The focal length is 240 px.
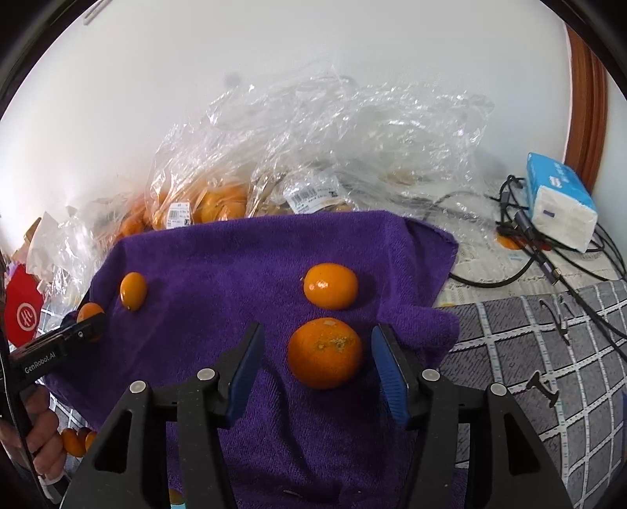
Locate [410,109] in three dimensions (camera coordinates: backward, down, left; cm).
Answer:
(-18.4, -15.2, -8.9)

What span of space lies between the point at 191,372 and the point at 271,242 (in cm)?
12.5

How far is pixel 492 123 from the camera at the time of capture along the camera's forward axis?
233 mm

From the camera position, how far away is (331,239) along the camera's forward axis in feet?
0.622

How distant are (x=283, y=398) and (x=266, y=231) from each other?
0.134 metres

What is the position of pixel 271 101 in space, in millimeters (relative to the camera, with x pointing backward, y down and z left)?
(-245, -205, 58)

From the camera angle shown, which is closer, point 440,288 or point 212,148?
point 440,288

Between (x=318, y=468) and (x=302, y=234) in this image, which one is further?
(x=302, y=234)

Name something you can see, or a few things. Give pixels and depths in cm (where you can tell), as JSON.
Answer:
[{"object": "blue tissue pack", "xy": [560, 204]}, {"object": "round orange", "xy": [324, 353], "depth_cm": 11.6}, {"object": "smaller orange", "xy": [331, 286], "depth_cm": 15.0}]

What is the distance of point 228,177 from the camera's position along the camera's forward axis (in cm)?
27.7

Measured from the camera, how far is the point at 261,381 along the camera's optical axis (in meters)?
0.135

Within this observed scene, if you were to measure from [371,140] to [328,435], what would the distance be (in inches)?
10.05

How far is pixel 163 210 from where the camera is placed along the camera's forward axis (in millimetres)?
284

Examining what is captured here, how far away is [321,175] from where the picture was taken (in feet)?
0.728

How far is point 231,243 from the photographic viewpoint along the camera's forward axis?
213 mm

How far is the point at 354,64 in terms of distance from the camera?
0.219 m

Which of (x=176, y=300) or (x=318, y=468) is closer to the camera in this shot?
(x=318, y=468)
